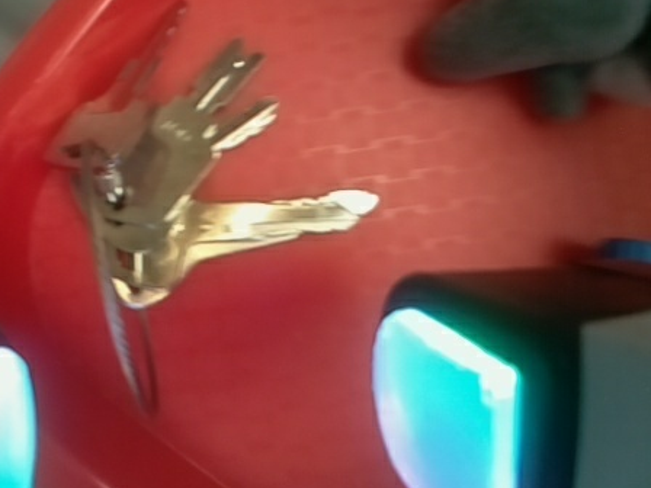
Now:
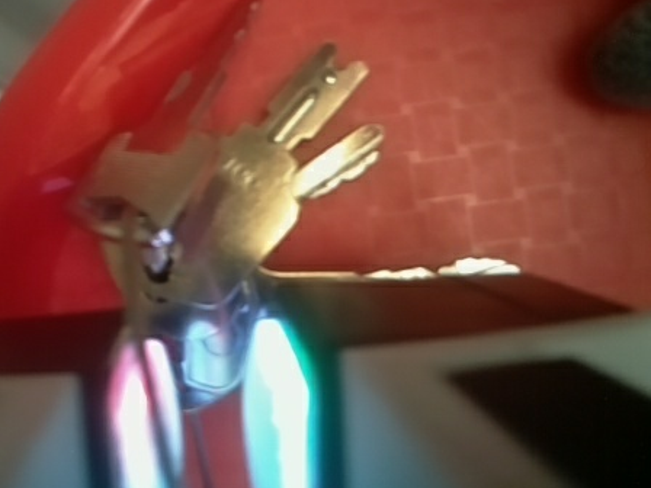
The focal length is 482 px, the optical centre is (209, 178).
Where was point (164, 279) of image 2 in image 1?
[118, 207]
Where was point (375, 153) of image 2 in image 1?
[272, 116]
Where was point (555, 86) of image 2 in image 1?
[400, 68]
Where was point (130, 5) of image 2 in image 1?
[92, 8]
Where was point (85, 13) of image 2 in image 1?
[59, 13]
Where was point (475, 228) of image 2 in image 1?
[344, 169]
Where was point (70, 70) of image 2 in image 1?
[48, 54]
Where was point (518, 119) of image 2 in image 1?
[373, 92]
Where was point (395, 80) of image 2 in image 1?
[286, 65]
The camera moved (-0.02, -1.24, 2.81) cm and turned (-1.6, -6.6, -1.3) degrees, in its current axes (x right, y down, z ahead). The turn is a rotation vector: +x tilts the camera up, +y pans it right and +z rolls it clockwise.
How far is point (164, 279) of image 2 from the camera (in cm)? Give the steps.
Same point in image 1: (118, 207)
Lens distortion: small
Without the rotation = (118, 207) rotated by (1.6, 6.6, 1.3) degrees = (174, 192)
Disparity in y = 192 − 279 = -87 px
Pixels from centre = 192 − 178 = 14 px
Depth = (focal length × move down − pixels from centre × move ahead) ÷ disparity = (482 × (-1.24) − 14 × 2.81) ÷ (-87) = (-597.68 − 39.34) ÷ (-87) = -637.02 ÷ (-87) = 7.3 cm
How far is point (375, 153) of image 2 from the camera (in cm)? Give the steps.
Same point in image 1: (272, 116)
Lens distortion: small
Without the rotation = (272, 116) rotated by (1.6, 6.6, 1.3) degrees = (332, 103)
Disparity in y = 103 − 153 = -50 px
Pixels from centre = 103 − 178 = -75 px
Depth = (focal length × move down − pixels from centre × move ahead) ÷ disparity = (482 × (-1.24) − (-75) × 2.81) ÷ (-50) = (-597.68 − (-210.75)) ÷ (-50) = -386.93 ÷ (-50) = 7.7 cm
